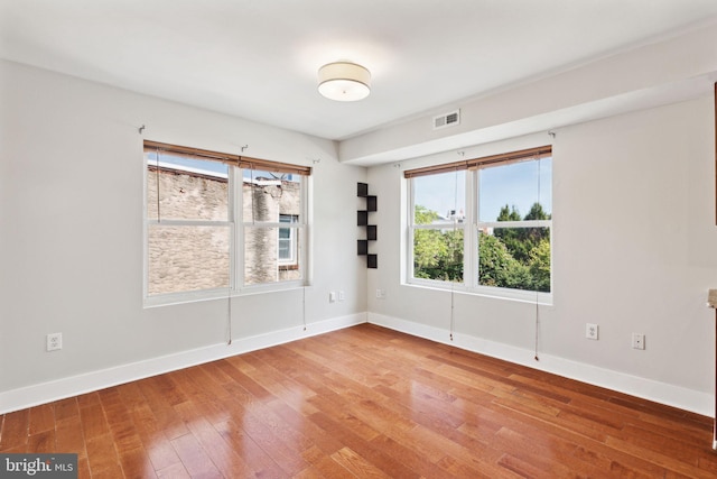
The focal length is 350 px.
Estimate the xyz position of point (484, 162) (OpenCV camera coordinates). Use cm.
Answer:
(134, -82, 370)

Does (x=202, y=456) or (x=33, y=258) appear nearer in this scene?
(x=202, y=456)

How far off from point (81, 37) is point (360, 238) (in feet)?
11.4

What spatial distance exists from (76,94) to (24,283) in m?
1.49

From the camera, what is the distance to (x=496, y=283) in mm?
3730

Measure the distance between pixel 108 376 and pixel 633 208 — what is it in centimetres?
445

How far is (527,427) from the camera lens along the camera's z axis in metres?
2.26

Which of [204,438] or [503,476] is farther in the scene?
[204,438]

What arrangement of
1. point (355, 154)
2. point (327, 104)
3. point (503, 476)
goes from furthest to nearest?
1. point (355, 154)
2. point (327, 104)
3. point (503, 476)

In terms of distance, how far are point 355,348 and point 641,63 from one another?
3.38 metres

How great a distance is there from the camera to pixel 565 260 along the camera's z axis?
3.12 metres

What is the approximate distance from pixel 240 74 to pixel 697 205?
11.4 feet

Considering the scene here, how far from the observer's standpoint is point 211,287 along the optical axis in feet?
11.8

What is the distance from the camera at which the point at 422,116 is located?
11.8ft

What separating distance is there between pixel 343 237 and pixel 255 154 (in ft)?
5.09

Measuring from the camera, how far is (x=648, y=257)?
2670 millimetres

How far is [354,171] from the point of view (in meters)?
4.81

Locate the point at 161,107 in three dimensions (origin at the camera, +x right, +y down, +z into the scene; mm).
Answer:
(-1794, -1206, 3182)

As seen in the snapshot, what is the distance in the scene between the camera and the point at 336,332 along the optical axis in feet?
14.5

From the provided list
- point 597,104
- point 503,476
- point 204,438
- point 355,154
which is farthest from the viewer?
point 355,154

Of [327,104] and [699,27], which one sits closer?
[699,27]

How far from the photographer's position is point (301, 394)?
2.75m

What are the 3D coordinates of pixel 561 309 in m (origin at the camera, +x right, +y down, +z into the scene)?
(1.83, 0.62, 3.14)
